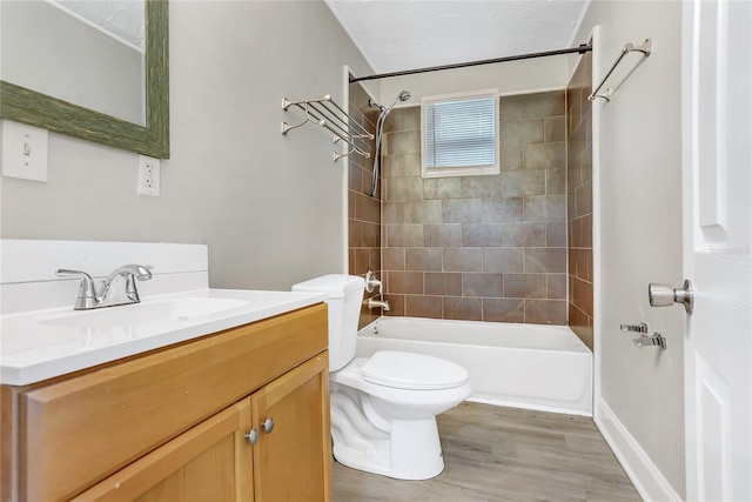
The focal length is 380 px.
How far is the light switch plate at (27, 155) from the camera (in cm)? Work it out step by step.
Opposite edges: (23, 124), (23, 179)
True span ≈ 12.4 cm
Span in pixels = 179 − 124 = 55 px
Depth = focal length × true span / span in pixels = 380 × 12.4 / 55 = 85.7 cm
